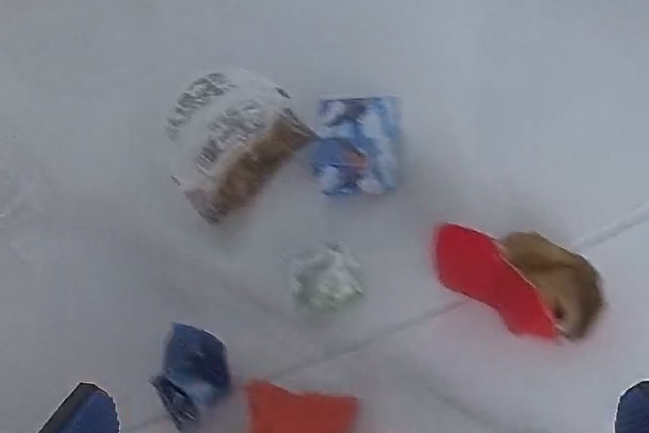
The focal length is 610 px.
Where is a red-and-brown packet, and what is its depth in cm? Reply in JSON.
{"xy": [515, 295], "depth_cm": 29.0}
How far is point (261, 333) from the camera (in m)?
0.33
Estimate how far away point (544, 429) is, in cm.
27.9
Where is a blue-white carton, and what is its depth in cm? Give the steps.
Location: (359, 147)
Edge pixels: (313, 148), (401, 144)
Span in the image = sqrt((401 - 313)^2 + (148 - 144)^2) = 88 px
True span ≈ 5.2 cm
Distance from the camera = focal length * true span / span in the image = 610 * 5.2 / 88 = 36.0 cm
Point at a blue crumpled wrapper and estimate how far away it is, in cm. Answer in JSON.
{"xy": [190, 364], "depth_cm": 29.6}
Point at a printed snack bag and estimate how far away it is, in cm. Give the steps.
Location: (229, 142)
Edge pixels: (181, 92), (268, 180)
Span in the image = sqrt((268 - 181)^2 + (180 - 92)^2) = 124 px
True span ≈ 8.5 cm
Distance from the camera = focal length * true span / span in the image = 610 * 8.5 / 124 = 41.8 cm
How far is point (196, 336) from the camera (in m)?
0.30
